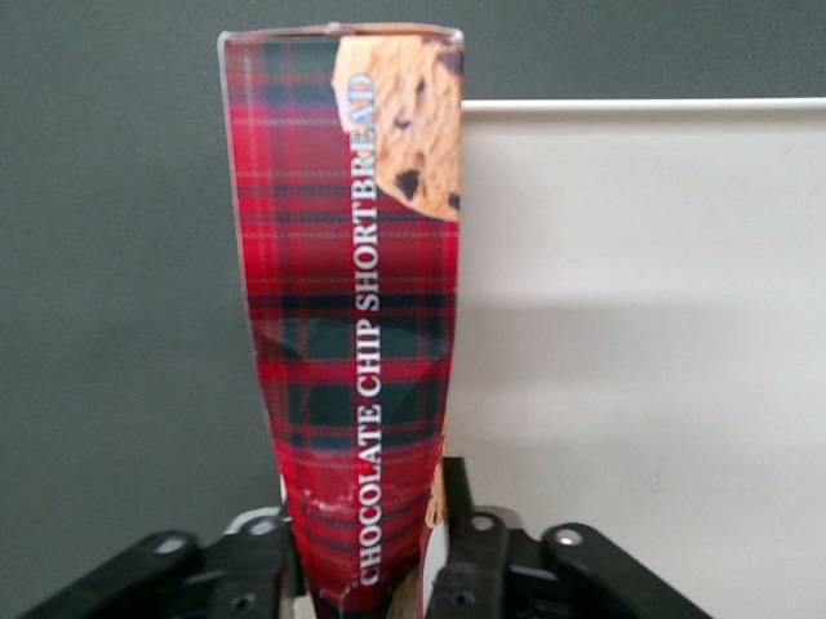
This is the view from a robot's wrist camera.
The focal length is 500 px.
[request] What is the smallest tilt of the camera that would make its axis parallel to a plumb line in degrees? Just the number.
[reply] 11
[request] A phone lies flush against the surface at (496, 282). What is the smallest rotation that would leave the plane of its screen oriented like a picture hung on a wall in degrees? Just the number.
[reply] 87
